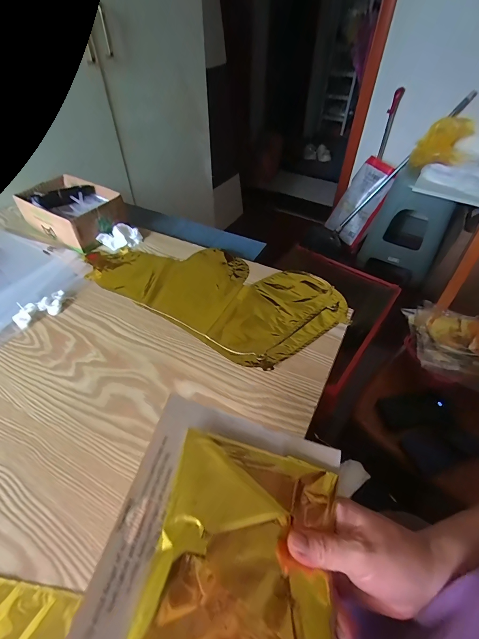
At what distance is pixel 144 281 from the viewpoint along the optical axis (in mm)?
543

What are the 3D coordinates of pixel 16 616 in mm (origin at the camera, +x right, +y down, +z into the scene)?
(-182, 242, 248)

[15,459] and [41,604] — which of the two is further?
[15,459]

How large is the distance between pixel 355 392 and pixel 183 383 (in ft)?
1.76

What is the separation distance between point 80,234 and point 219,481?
536mm

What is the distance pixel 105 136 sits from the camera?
3.090ft

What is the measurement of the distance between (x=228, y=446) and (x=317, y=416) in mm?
491

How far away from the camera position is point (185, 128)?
1196mm

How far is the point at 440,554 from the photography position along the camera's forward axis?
0.23 metres

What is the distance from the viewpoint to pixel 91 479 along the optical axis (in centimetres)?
32.0

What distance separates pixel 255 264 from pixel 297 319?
0.15 meters

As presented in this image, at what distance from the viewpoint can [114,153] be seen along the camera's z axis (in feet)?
3.22

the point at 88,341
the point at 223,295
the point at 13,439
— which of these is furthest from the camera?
the point at 223,295

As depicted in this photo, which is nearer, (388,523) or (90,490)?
(388,523)

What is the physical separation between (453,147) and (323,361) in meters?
1.94

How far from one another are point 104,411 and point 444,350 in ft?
2.49

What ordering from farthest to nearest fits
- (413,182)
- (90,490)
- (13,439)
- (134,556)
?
(413,182) > (13,439) > (90,490) > (134,556)

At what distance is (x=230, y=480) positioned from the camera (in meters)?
0.23

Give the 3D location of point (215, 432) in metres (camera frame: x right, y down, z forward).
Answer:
(-0.020, 0.095, 0.259)

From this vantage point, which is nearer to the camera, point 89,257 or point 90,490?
point 90,490

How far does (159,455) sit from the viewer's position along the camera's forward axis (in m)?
0.23

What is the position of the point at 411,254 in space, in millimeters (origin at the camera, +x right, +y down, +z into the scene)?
(1027, -390, 1844)

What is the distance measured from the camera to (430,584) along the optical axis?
0.721 ft
